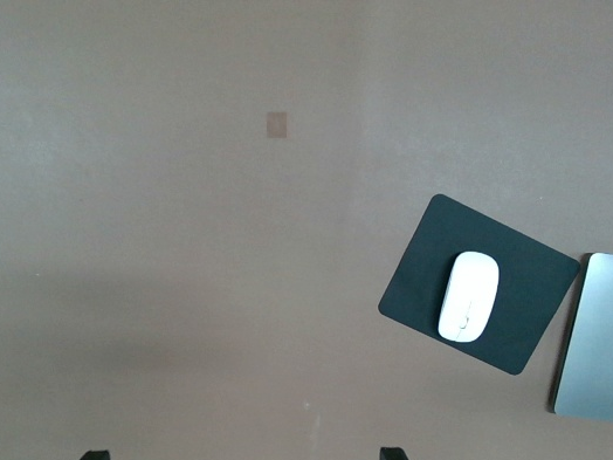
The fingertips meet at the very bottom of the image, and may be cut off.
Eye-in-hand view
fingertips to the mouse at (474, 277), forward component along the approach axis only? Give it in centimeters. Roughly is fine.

about 38 centimeters

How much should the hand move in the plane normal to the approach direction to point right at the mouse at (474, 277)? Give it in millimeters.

right: 244 millimeters / up: 39 millimeters

